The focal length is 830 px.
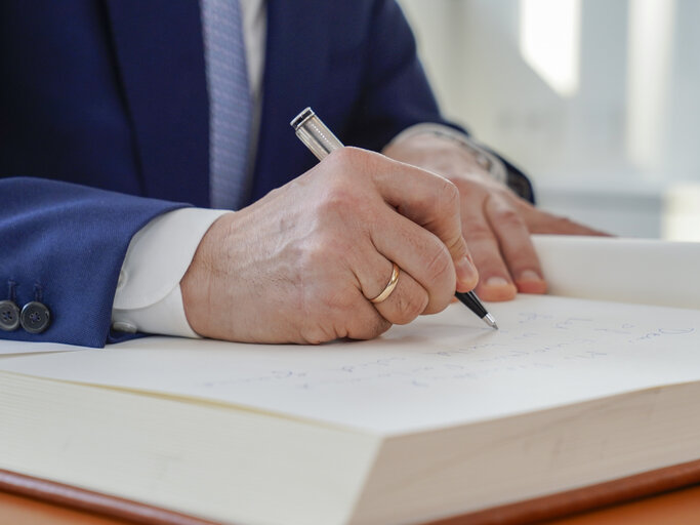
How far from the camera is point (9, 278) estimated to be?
0.53 m

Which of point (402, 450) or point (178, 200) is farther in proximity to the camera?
point (178, 200)

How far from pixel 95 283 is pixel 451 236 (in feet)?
0.74

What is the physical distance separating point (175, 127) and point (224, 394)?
1.70ft

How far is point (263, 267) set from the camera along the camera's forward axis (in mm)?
516

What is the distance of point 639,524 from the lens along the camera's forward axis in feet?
1.09

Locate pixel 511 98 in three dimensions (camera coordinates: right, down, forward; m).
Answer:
(0.55, -0.55, 2.82)

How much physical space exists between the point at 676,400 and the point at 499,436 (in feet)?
0.35

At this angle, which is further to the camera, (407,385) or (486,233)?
(486,233)

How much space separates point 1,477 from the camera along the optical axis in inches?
14.6

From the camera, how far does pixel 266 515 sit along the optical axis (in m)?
0.31

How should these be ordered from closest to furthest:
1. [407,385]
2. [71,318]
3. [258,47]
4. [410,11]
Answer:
1. [407,385]
2. [71,318]
3. [258,47]
4. [410,11]

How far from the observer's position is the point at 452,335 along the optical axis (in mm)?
529

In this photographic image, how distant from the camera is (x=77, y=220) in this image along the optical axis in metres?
0.53

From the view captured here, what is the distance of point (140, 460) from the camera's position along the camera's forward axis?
0.34m

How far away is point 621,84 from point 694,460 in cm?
223

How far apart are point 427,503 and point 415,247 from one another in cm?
23

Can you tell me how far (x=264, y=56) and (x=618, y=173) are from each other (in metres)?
1.83

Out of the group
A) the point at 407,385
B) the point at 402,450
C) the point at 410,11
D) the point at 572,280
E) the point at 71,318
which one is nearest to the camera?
the point at 402,450

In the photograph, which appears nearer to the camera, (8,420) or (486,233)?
(8,420)

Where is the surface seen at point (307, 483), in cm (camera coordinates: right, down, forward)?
(-2, 8, 30)

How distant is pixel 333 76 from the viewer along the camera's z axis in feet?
3.20

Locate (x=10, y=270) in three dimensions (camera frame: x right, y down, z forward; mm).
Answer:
(-214, 5, 526)
